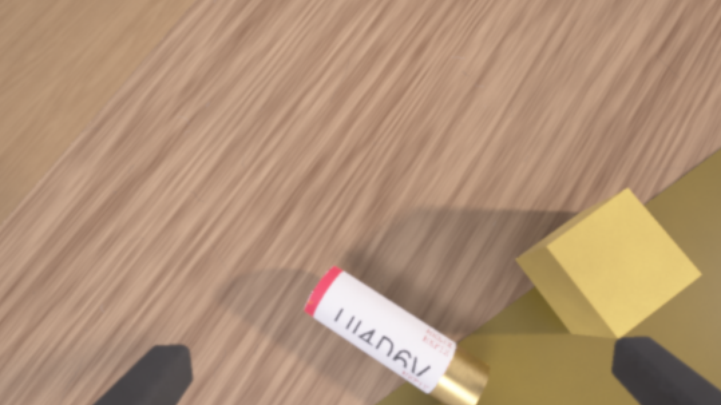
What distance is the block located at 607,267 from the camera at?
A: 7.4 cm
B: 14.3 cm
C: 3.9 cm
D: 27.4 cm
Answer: B
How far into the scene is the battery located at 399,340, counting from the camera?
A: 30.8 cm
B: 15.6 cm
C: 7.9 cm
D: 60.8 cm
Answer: B
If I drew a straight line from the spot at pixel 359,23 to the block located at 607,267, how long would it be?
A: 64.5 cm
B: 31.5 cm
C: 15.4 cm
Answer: C
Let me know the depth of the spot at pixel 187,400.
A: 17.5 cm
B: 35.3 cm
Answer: A
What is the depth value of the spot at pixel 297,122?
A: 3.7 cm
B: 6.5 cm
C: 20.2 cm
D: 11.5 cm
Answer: C
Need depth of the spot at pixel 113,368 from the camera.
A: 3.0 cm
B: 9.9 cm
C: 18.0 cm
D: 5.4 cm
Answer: C
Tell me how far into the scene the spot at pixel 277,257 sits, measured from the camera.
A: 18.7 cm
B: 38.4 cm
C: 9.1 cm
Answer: A
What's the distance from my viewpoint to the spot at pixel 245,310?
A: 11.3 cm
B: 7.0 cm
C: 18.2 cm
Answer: C
